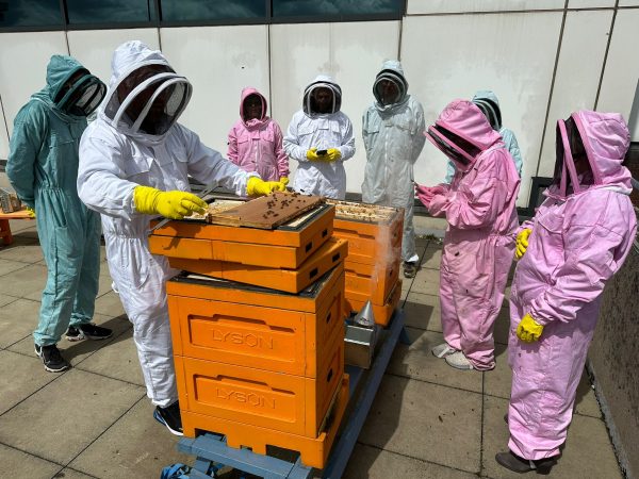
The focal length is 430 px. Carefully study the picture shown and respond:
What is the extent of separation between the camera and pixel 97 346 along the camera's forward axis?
3842 millimetres

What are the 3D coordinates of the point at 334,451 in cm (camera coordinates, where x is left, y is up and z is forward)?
(-8, -116, 234)

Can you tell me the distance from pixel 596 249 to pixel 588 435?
157cm

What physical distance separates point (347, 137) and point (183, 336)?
3505 millimetres

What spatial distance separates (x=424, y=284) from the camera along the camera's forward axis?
5.12m

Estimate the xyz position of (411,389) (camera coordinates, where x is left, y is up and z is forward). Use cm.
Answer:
(-71, -115, 329)

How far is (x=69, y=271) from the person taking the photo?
345 centimetres

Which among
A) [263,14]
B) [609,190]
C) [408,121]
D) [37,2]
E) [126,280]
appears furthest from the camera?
[37,2]

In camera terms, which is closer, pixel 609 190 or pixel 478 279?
pixel 609 190

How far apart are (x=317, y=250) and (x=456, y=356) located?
213 cm

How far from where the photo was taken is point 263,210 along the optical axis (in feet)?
6.58

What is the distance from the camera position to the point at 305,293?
6.11 ft

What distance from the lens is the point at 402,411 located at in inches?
120

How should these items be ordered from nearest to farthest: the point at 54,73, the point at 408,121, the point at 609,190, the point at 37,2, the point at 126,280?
the point at 609,190, the point at 126,280, the point at 54,73, the point at 408,121, the point at 37,2

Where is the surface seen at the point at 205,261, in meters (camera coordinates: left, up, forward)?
(0.53, -0.10, 2.01)

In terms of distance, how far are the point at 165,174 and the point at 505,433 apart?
107 inches

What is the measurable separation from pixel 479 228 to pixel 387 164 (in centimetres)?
221

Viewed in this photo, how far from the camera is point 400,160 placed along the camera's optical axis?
511cm

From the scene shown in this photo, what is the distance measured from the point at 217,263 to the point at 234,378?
0.57m

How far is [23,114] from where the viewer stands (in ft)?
10.6

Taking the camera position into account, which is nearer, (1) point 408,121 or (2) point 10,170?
(2) point 10,170

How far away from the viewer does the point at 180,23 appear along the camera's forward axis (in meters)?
6.78

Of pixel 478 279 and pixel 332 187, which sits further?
pixel 332 187
